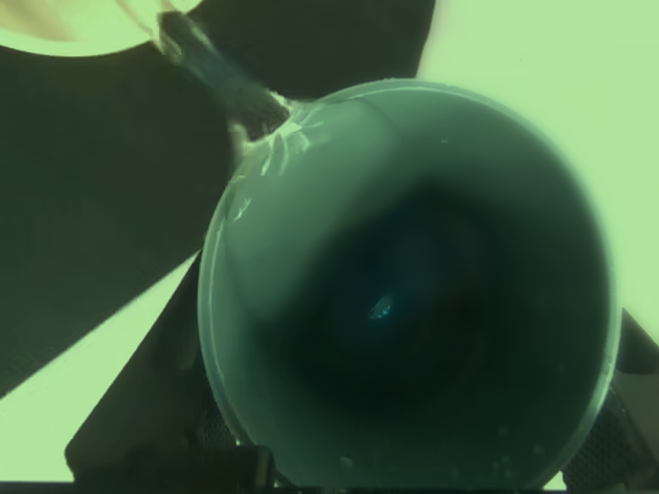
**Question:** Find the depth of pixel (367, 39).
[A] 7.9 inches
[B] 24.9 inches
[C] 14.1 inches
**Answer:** C

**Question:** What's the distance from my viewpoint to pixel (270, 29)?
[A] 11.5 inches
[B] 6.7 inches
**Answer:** A

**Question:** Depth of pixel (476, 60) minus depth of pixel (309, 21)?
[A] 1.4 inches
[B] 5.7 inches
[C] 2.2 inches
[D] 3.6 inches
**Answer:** B

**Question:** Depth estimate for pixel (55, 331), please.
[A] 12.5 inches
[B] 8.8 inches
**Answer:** A

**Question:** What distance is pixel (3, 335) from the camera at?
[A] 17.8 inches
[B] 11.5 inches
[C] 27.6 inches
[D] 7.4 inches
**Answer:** B

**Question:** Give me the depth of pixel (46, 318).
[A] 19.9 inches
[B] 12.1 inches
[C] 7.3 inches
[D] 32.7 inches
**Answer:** B

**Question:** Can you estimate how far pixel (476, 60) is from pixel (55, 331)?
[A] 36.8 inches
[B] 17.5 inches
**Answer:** B

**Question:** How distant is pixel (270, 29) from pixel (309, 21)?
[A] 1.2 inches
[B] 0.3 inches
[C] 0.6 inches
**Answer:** A

